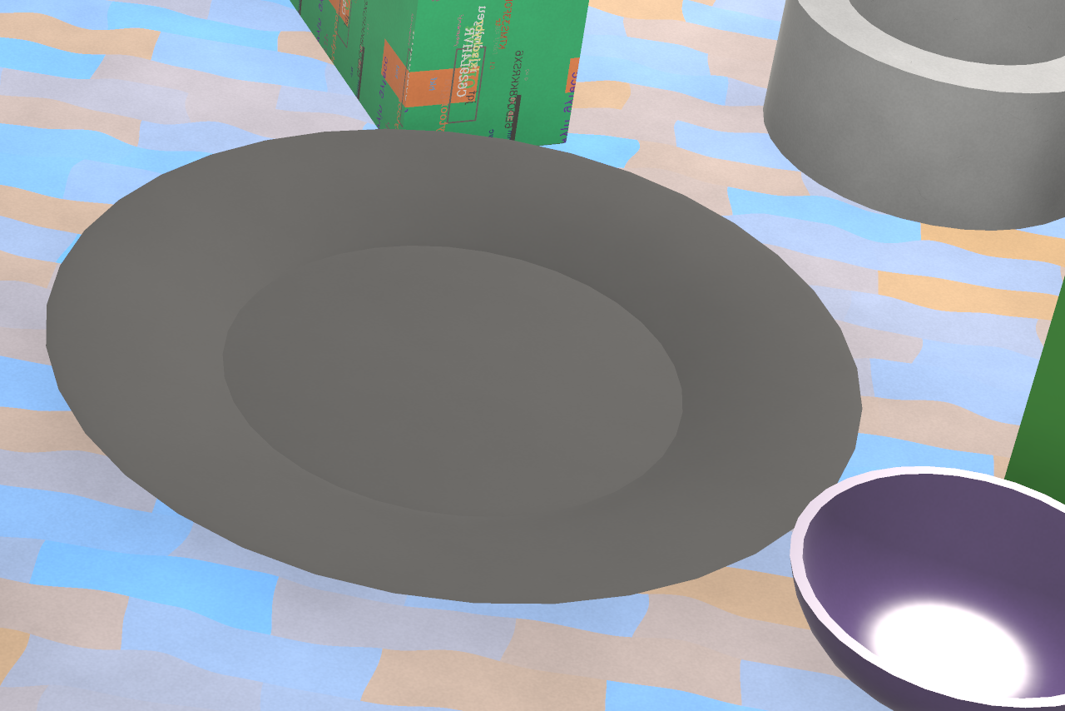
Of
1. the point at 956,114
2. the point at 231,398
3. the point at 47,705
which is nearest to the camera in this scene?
the point at 47,705

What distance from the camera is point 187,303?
68.3 cm

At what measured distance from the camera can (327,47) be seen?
2.692 feet

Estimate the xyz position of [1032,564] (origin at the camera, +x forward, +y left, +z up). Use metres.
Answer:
(0.631, -0.122, -0.051)

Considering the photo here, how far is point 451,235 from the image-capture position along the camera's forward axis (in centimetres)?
73.4

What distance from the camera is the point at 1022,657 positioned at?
616 mm

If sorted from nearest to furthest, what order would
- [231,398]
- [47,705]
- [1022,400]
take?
[47,705]
[231,398]
[1022,400]

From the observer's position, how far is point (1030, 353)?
0.734 meters

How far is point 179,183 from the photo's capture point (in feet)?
2.363

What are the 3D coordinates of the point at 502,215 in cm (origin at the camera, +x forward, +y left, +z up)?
(74.0, 0.8, 4.0)

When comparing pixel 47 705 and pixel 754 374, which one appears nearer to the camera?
pixel 47 705

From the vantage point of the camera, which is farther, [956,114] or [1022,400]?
[956,114]

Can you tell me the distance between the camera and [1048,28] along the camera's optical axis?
0.829 metres

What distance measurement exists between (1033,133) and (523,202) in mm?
156

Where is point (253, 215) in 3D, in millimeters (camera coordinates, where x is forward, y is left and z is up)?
(719, 78, 39)

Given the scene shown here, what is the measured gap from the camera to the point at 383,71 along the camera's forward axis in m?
0.777

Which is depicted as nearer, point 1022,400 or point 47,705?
point 47,705

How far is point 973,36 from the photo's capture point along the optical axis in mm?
850

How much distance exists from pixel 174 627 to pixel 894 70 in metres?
0.295

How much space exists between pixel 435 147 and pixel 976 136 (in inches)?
6.34

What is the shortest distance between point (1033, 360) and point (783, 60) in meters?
0.135

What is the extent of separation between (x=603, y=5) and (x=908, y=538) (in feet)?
0.989

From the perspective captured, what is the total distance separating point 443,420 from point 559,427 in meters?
0.030
